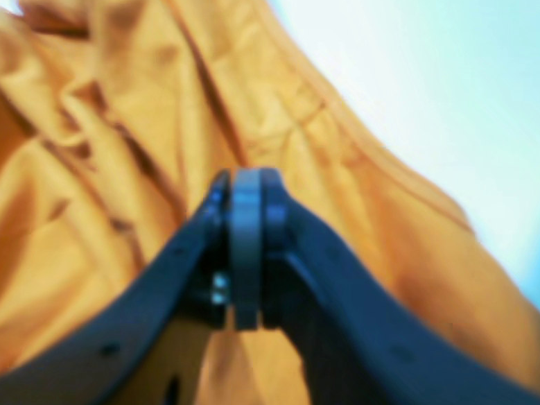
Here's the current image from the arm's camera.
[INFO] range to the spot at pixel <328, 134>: 18 centimeters
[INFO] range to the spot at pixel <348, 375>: 6 centimeters
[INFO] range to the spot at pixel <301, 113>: 19 centimeters
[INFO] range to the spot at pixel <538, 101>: 18 centimeters
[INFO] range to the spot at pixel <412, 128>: 19 centimeters
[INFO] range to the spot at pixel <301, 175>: 17 centimeters
